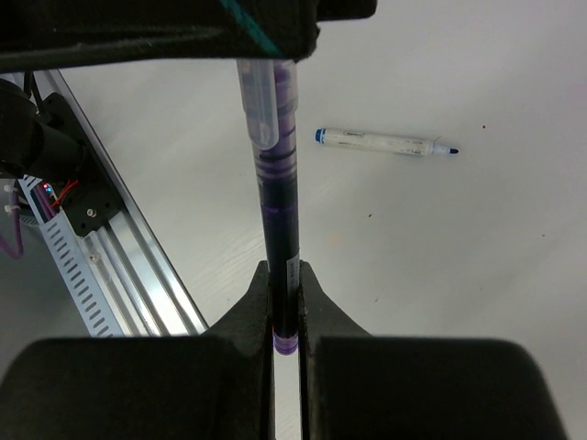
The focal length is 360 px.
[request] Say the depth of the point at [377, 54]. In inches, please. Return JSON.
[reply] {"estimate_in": 14.9}
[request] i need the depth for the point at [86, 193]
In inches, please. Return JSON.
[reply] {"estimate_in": 17.1}
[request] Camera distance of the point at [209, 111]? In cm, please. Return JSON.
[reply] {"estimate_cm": 42.0}
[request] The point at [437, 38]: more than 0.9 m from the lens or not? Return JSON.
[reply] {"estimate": false}
